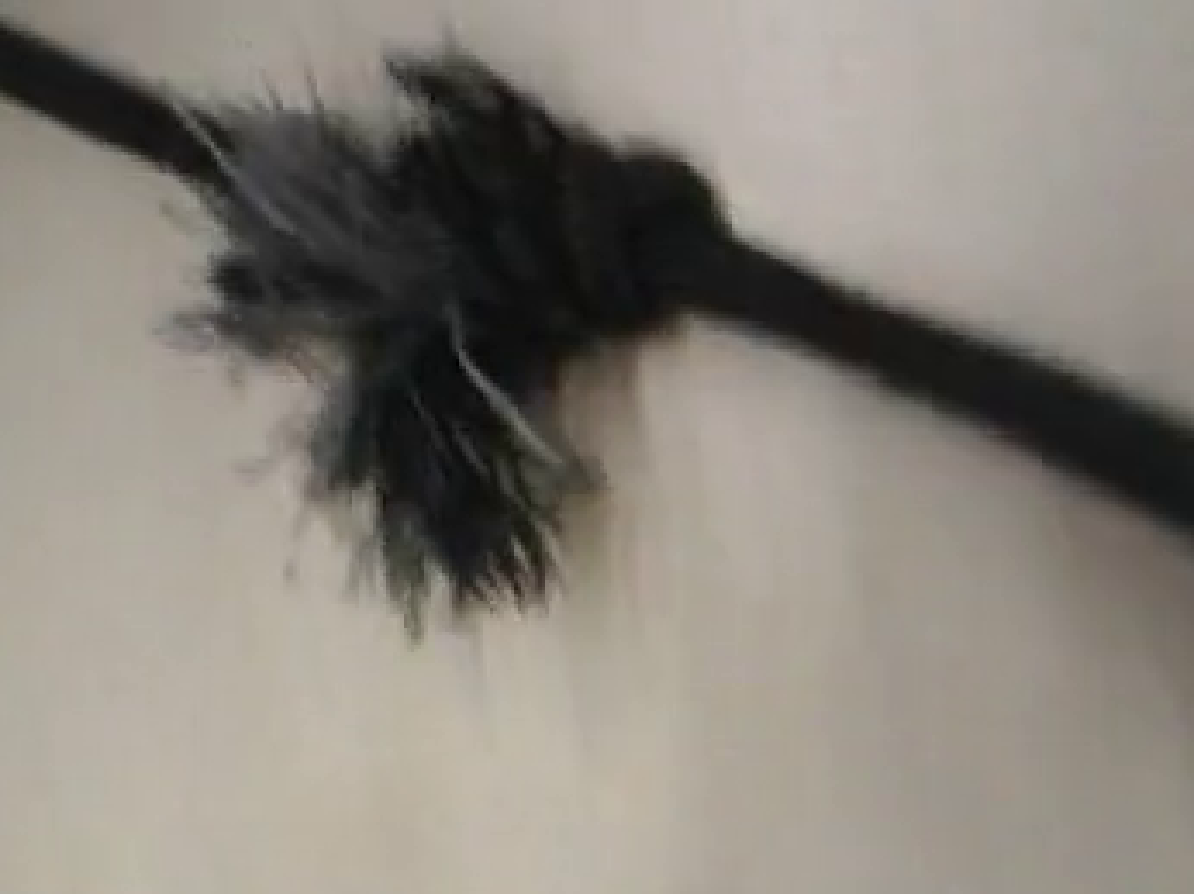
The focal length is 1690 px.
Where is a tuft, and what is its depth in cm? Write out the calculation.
Pixel: (433, 257)
Edges: (307, 479), (492, 74)
Apparent span = √((492 − 307)² + (479 − 74)²) = 445 px
Real span ≈ 5.3 cm
Distance = focal length × real span ÷ apparent span = 1690 × 5.3 ÷ 445 = 20.1 cm
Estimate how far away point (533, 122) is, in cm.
19.6
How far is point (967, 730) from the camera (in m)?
0.198
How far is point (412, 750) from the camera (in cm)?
21.8
